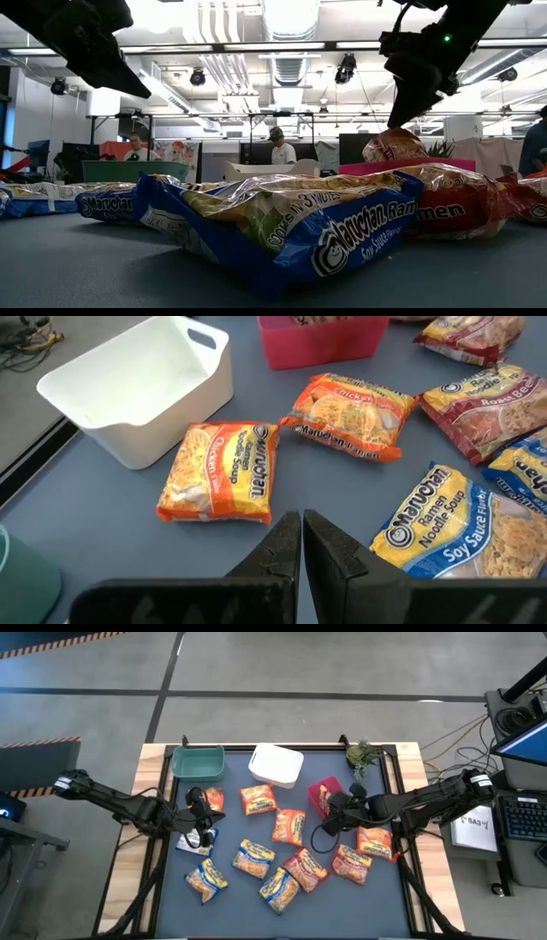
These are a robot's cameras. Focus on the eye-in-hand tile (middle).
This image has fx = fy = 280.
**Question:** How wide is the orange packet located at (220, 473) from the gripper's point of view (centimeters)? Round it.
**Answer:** About 11 centimeters

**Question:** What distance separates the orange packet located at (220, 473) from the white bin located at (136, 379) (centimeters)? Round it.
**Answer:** About 22 centimeters

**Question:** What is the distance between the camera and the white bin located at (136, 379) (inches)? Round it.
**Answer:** About 15 inches

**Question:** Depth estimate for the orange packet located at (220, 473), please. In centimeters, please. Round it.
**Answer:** About 27 centimeters

